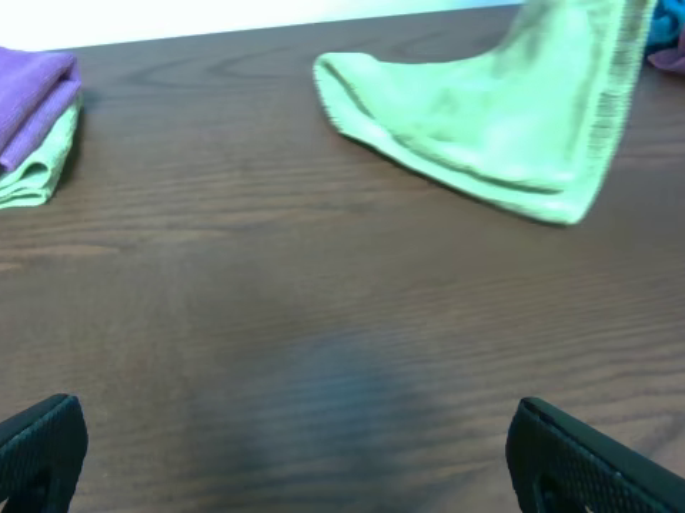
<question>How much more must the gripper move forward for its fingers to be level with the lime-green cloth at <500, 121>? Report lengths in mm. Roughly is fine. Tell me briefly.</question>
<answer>275 mm more.</answer>
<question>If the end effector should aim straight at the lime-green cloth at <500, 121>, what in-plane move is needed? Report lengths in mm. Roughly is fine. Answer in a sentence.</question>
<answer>The move is 151 mm to the right and 13 mm up.</answer>
